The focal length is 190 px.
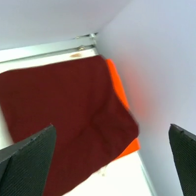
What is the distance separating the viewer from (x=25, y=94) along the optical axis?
342mm

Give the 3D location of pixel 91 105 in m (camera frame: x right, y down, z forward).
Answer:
(-0.012, 0.015, 0.401)

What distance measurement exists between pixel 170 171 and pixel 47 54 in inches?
14.95

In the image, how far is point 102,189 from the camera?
38.4cm

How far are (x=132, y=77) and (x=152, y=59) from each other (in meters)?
0.07

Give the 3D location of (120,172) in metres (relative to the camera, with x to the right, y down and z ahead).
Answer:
(0.050, 0.163, 0.417)

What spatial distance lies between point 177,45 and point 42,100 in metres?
0.26

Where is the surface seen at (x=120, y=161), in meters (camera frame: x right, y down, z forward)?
(0.050, 0.142, 0.424)

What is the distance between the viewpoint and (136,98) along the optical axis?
45.4 cm

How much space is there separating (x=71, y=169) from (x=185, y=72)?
0.27 m

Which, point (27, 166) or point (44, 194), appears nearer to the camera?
point (27, 166)

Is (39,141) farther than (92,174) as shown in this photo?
No

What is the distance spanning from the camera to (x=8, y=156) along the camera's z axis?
0.09m

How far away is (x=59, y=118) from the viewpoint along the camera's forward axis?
1.171 feet

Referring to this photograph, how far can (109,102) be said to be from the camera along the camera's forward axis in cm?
42.4

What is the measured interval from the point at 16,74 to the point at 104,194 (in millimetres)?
285

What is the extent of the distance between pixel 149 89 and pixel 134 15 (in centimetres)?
15.6

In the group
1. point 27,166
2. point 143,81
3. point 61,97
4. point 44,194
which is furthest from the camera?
point 143,81

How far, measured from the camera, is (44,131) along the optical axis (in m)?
0.13

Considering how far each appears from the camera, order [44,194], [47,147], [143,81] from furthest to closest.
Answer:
1. [143,81]
2. [44,194]
3. [47,147]

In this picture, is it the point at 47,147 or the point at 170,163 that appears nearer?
the point at 47,147

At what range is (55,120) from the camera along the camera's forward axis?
35.2cm

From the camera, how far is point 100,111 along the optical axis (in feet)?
1.34
